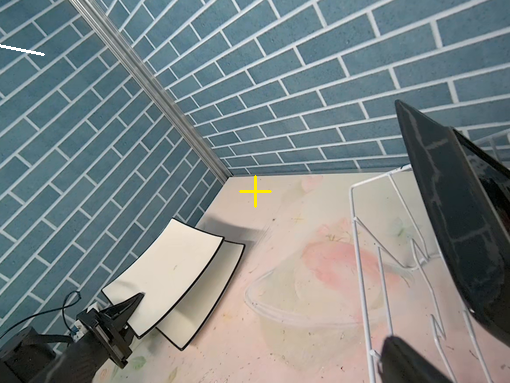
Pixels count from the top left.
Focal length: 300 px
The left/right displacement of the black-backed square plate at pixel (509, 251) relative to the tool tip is six inches right.
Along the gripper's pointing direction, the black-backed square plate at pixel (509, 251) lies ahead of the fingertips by three inches.
